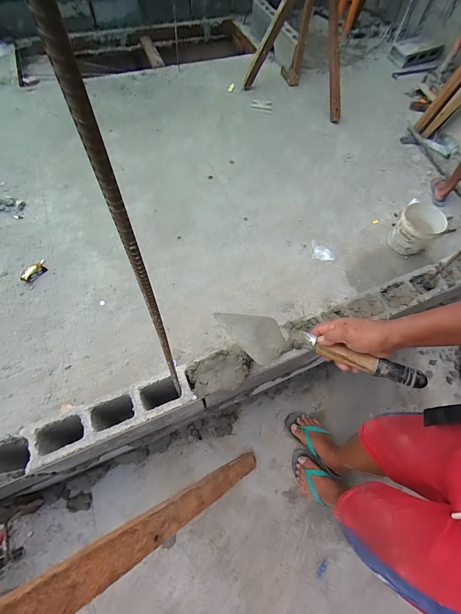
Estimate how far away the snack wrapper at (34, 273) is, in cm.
130.4
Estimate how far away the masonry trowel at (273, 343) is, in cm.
50.2
